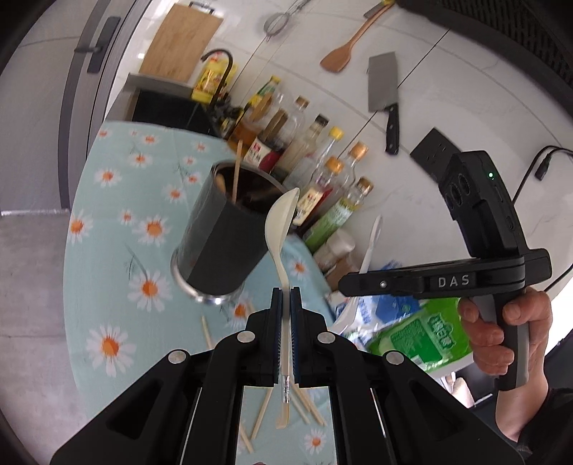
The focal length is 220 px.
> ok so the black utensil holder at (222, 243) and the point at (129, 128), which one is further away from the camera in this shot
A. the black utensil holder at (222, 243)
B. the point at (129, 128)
B
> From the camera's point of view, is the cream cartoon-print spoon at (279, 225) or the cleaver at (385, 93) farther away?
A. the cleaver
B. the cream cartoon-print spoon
A
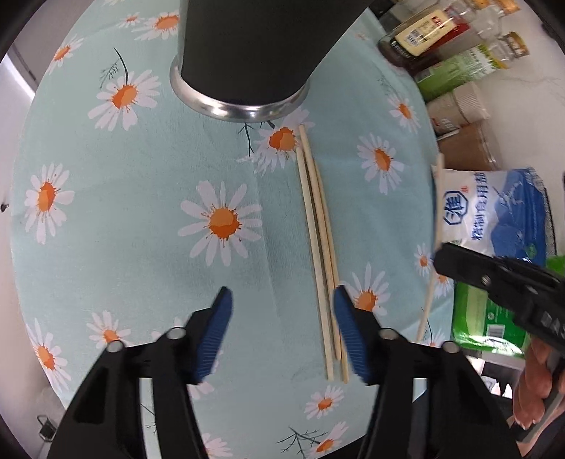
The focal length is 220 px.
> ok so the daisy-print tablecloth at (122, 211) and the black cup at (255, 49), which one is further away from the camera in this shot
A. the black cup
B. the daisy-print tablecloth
B
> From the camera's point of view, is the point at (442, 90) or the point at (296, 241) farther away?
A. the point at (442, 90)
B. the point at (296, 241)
A
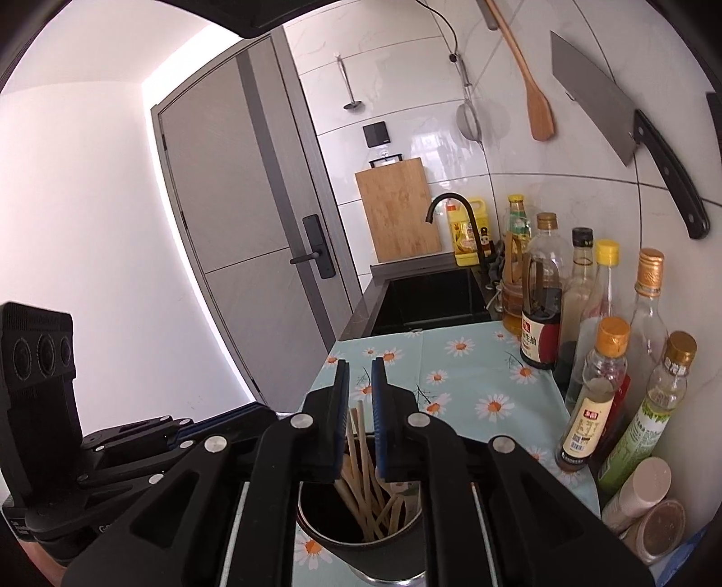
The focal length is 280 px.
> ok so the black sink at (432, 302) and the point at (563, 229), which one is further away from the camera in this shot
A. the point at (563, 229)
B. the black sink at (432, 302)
B
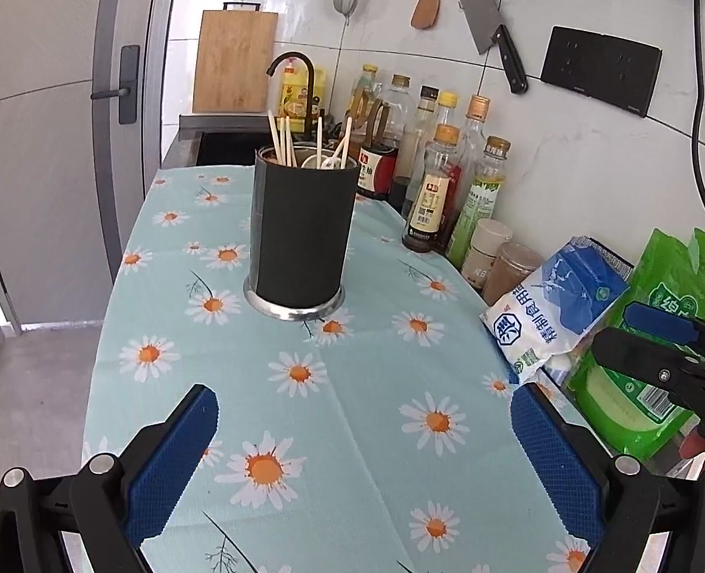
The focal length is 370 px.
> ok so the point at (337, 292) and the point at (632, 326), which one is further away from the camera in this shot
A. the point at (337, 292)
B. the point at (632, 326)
A
